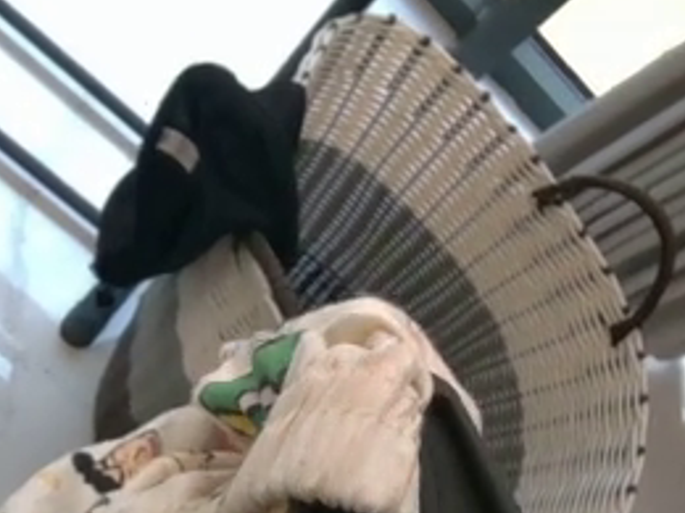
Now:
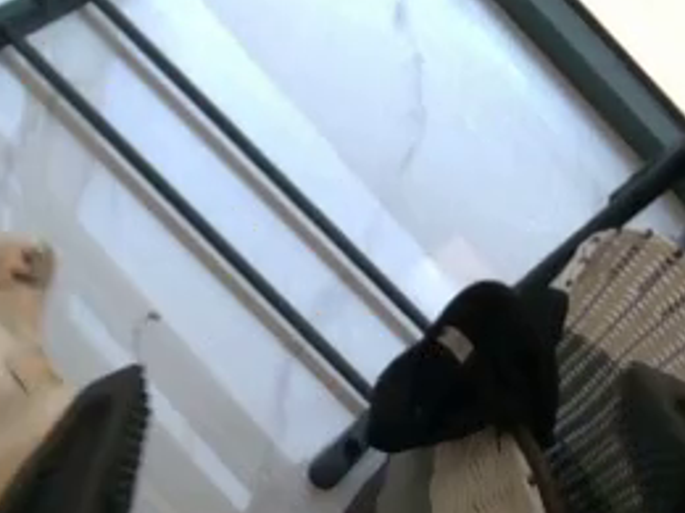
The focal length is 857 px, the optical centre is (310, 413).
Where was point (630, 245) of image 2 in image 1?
[374, 35]
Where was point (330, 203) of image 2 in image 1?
[47, 18]
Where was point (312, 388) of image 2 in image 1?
[51, 235]
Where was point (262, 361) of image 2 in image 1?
out of view
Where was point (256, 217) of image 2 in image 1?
out of view
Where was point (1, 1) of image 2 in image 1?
out of view
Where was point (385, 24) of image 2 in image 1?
out of view
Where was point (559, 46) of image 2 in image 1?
out of view
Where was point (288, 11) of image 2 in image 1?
out of view
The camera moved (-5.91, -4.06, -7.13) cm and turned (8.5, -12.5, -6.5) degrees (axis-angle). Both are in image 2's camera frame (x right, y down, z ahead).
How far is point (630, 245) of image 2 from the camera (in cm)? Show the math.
Same point in image 1: (374, 35)
Lens distortion: small
Without the rotation = (374, 35) rotated by (-8.5, 12.5, 6.5) degrees = (595, 185)
Disparity in y = 185 - 245 = -60 px
Pixels from centre = 185 - 413 = -228 px
Depth = (focal length * move down - pixels from centre * move ahead) / disparity = (857 * (-4.06) - (-228) * (-7.13)) / (-60) = (-3479.42 - 1625.64) / (-60) = -5105.06 / (-60) = 85.1 cm
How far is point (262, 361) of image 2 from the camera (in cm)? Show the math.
Same point in image 1: out of view, so can't triangulate
Depth ~ 101.0 cm
